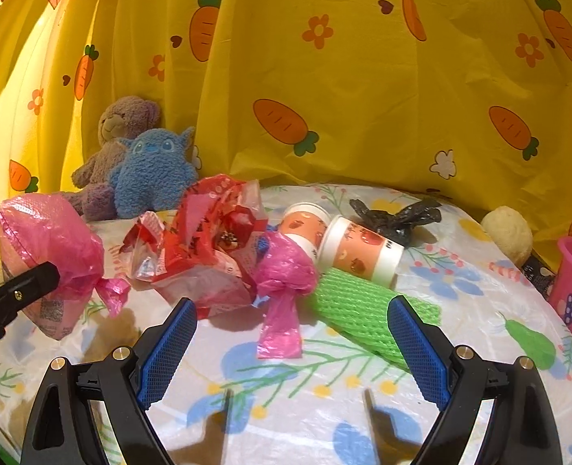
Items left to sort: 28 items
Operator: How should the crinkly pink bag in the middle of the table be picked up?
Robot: Pinch it gently by its gathered part so the thin plastic doesn't tear.
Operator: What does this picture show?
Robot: A black gripper reaches over a table with a floral cover, where crumpled bags, paper cups, a green cloth and other items sit in front of a yellow curtain and two plush toys.
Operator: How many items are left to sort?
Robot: 28 items
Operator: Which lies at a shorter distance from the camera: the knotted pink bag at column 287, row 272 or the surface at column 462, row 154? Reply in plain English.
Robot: Pretty sure it's the knotted pink bag at column 287, row 272.
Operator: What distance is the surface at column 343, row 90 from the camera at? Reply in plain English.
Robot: 0.427 meters, roughly.
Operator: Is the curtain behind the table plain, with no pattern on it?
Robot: No, it is printed with carrots and flowers.
